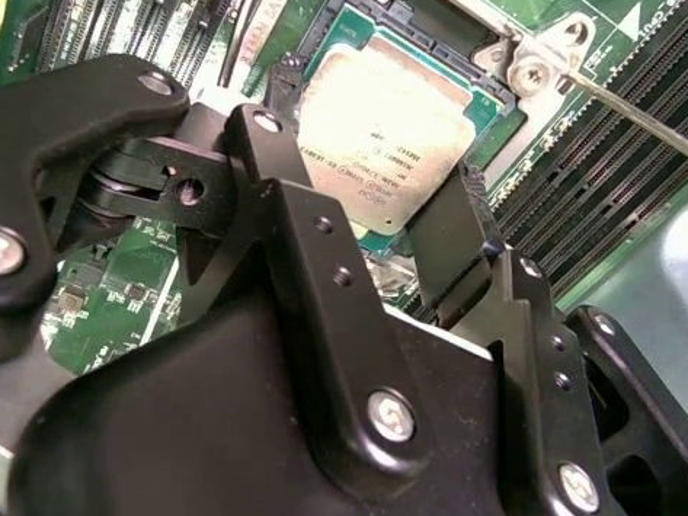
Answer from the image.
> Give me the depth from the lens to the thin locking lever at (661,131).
11 cm.
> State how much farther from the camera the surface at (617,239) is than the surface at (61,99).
8 cm.
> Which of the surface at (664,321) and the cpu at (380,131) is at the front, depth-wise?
The cpu at (380,131).
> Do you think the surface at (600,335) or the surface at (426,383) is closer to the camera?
The surface at (426,383).
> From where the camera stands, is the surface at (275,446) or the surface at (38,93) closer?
The surface at (275,446).
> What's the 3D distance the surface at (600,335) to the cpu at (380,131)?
7 cm.
